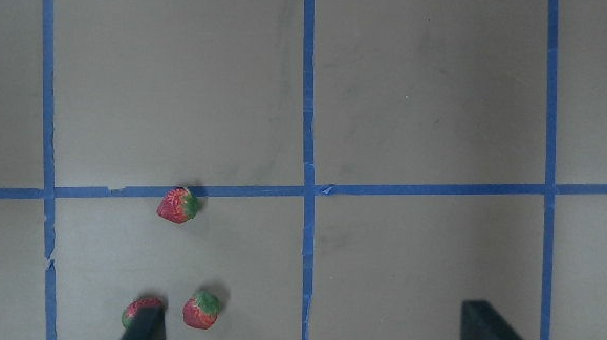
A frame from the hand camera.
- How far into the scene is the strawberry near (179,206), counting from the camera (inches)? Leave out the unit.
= 17.2
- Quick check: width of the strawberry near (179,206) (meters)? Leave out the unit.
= 0.032
